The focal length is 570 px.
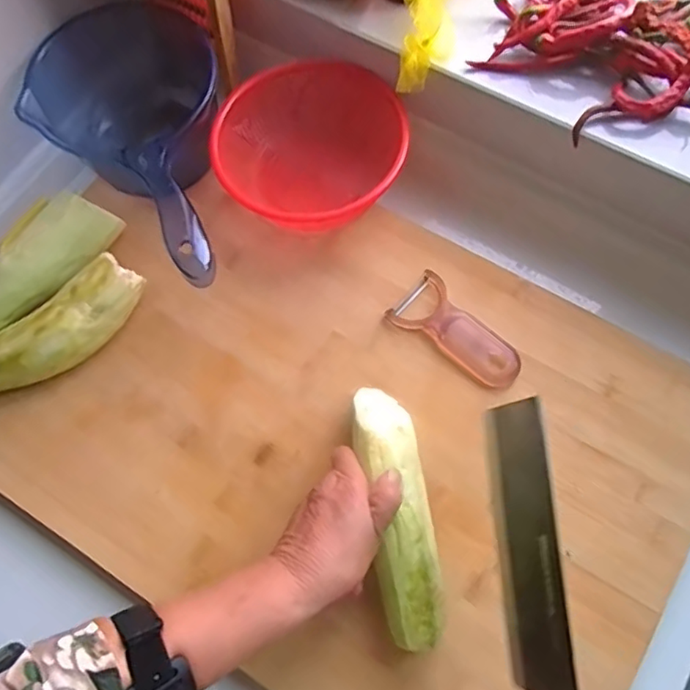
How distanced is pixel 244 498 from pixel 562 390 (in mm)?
283

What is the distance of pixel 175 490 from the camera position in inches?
18.88

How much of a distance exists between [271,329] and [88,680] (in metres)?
0.303

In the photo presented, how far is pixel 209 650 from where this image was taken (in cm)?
32.9

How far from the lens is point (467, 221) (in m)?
0.675

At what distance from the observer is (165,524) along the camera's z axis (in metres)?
0.471

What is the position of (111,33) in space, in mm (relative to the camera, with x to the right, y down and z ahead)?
(-234, -312, 604)

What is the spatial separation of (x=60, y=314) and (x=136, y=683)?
30.0 cm

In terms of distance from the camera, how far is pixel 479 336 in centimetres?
49.5

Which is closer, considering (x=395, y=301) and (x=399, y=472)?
(x=399, y=472)

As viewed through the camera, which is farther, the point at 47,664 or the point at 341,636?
the point at 341,636

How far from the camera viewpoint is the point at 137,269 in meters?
0.555

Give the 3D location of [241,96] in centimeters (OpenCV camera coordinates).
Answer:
(-9.8, -23.6, 56.3)

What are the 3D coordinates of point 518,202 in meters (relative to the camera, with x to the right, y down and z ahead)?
(0.203, -0.165, 0.668)

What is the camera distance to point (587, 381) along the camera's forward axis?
482mm

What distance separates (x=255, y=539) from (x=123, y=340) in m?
0.216

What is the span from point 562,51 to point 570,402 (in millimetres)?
293

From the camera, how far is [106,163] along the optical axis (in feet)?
1.816

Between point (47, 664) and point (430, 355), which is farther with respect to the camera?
point (430, 355)

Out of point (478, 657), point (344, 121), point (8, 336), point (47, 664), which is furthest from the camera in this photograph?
point (344, 121)

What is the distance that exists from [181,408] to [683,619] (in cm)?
45.2

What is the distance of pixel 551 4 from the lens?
48.2cm

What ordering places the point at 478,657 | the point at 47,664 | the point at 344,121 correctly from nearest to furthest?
the point at 47,664
the point at 478,657
the point at 344,121
